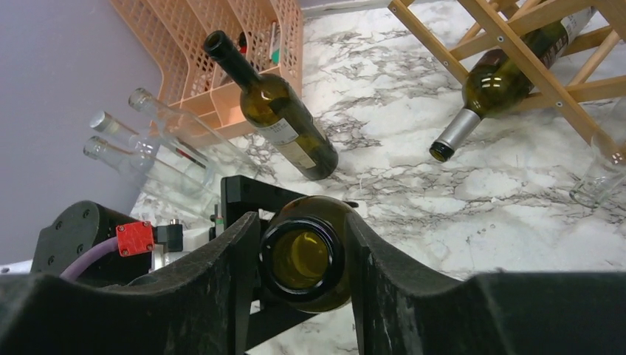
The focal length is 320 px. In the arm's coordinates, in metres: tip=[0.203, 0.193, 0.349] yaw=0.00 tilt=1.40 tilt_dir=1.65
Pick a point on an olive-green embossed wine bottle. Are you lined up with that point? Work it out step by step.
Olive-green embossed wine bottle: at (303, 273)
Where the gripper would land if lowered vertically: (303, 220)
Offset right in the image ≈ -0.005 m
Offset up in the image ≈ -0.021 m
Image right, in the arm's axes = (cos(yaw), sin(yaw)) = (cos(0.00), sin(0.00)) = (1.000, 0.000)
Image up, in the arm's axes = (-sin(yaw), cos(yaw)) = (0.000, 1.000)
Move = offset right × image right + offset up × image up = -0.005 × (1.000, 0.000) + (-0.021) × (0.000, 1.000) = (-0.005, -0.021) m
Goal = tip + move = (0.203, 0.193) + (-0.005, -0.021) = (0.198, 0.172) m
Distance to move = √((-0.005)² + (-0.021)²) = 0.022 m
Lined up (within 0.02 m)? 0.022 ≥ 0.02, so no
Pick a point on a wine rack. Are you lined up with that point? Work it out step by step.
Wine rack: at (528, 16)
Where the gripper would land if lowered vertically: (303, 220)
Offset right in the image ≈ 0.177 m
Offset up in the image ≈ 0.241 m
Image right, in the arm's axes = (cos(yaw), sin(yaw)) = (cos(0.00), sin(0.00)) = (1.000, 0.000)
Image up, in the arm's axes = (-sin(yaw), cos(yaw)) = (0.000, 1.000)
Move = offset right × image right + offset up × image up = 0.177 × (1.000, 0.000) + 0.241 × (0.000, 1.000) = (0.177, 0.241) m
Goal = tip + move = (0.203, 0.193) + (0.177, 0.241) = (0.380, 0.434) m
Distance to move = √(0.177² + 0.241²) = 0.299 m
Lined up (within 0.02 m)? 0.299 ≥ 0.02, so no
